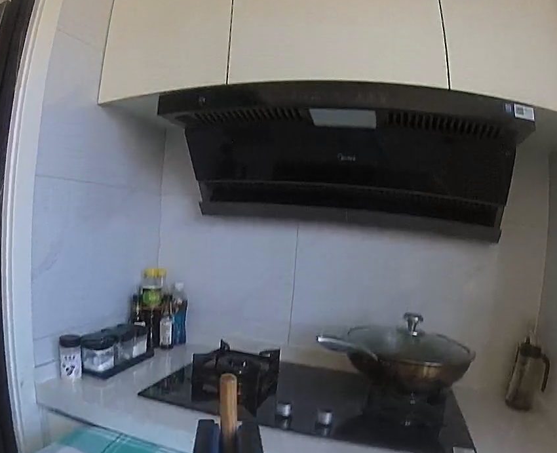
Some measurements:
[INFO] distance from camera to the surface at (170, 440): 67.6 centimetres.
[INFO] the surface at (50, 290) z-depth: 84.9 centimetres.
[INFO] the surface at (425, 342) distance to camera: 83.9 centimetres.
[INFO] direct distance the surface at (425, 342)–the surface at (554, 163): 70.5 centimetres.
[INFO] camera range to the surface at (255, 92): 89.6 centimetres.
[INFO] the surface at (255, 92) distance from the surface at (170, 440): 77.0 centimetres.
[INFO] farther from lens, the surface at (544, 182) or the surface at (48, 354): The surface at (544, 182).
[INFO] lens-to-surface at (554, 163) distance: 99.9 centimetres.
